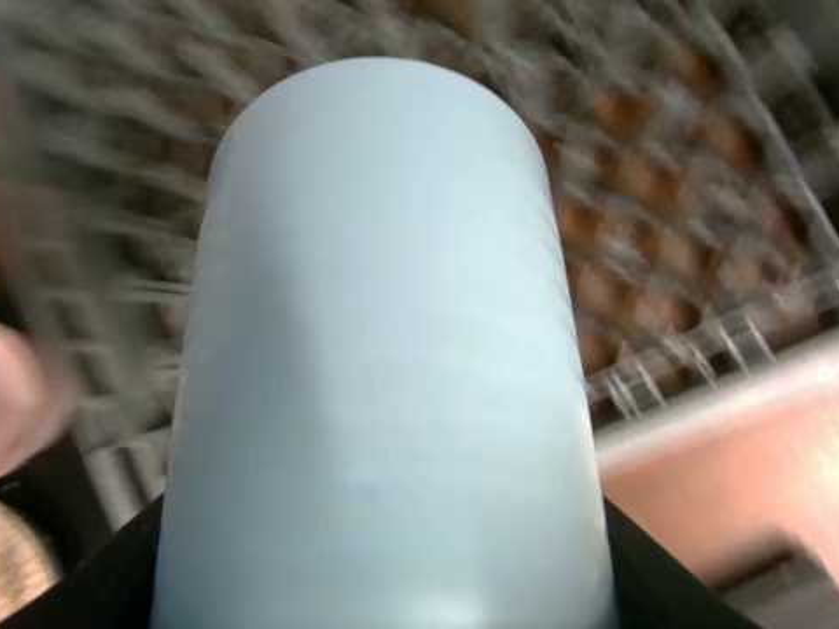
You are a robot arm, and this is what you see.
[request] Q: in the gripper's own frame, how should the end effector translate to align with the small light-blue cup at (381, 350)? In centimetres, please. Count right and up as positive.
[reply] 0.2, 3.9
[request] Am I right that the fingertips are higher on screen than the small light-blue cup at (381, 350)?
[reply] no
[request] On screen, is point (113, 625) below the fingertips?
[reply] yes
